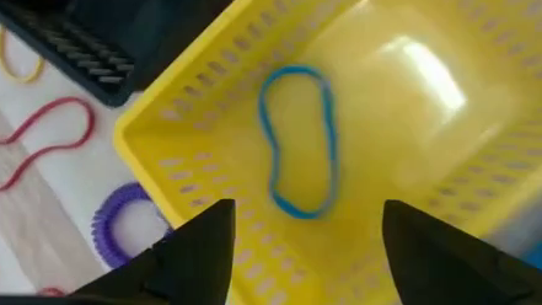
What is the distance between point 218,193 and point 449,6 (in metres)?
0.129

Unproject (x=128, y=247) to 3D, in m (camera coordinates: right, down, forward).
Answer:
(-0.078, 0.052, 0.218)

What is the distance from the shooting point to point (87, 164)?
0.743 ft

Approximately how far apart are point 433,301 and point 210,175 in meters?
0.121

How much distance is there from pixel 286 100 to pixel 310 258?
7.5 cm

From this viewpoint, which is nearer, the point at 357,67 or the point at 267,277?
the point at 267,277

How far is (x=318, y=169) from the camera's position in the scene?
0.188 meters

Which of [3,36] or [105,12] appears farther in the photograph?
[3,36]

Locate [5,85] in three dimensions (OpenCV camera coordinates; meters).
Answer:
(-0.164, -0.041, 0.244)

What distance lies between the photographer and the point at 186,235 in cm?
8.1

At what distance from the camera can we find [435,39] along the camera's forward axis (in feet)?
0.579

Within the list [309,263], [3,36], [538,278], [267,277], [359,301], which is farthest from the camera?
[3,36]

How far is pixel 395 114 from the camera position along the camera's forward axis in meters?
0.180

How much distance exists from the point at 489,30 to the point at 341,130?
7.3 cm

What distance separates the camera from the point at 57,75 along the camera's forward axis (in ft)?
0.768

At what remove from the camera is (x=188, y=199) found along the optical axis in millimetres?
159

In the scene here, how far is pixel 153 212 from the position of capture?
214 millimetres

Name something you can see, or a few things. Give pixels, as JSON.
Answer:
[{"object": "blue rubber band", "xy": [299, 143]}]
